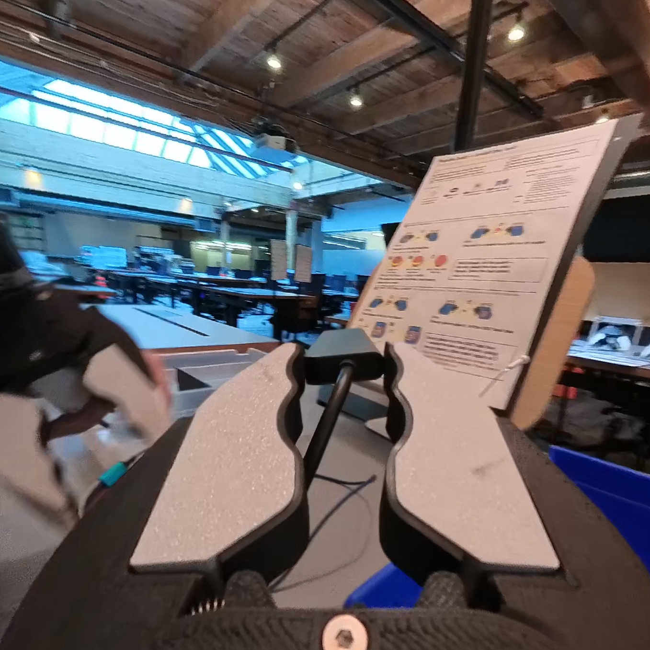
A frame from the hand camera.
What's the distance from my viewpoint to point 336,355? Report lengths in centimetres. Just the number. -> 12.4
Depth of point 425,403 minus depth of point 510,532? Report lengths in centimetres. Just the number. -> 3.3
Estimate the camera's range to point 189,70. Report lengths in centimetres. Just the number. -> 474.6
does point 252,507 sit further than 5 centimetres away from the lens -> Yes.
